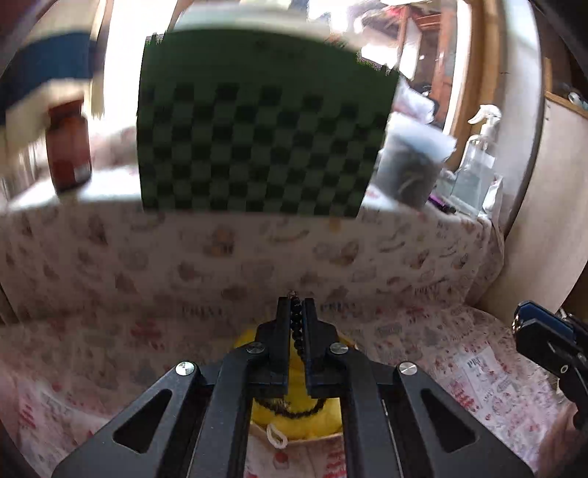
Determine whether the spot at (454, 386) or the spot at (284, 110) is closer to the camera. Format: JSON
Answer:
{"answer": "spot at (284, 110)"}
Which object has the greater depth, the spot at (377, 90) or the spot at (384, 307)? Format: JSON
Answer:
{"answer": "spot at (384, 307)"}
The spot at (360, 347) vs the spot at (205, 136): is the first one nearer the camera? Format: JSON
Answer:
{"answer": false}
